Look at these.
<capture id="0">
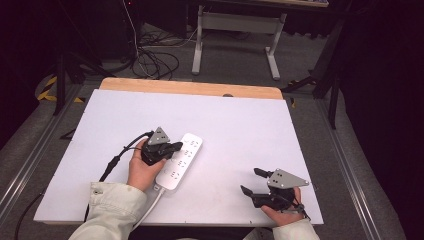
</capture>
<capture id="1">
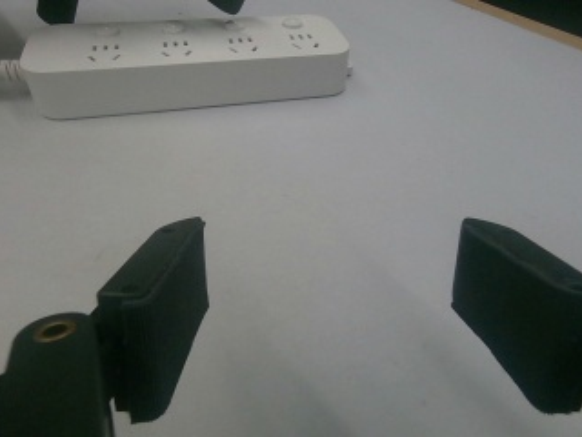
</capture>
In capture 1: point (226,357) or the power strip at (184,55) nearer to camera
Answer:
point (226,357)
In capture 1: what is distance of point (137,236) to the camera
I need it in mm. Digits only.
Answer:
182
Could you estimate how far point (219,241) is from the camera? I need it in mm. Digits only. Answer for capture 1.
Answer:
183
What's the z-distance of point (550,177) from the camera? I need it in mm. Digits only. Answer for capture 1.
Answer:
233
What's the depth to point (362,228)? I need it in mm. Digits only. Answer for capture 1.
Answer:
195
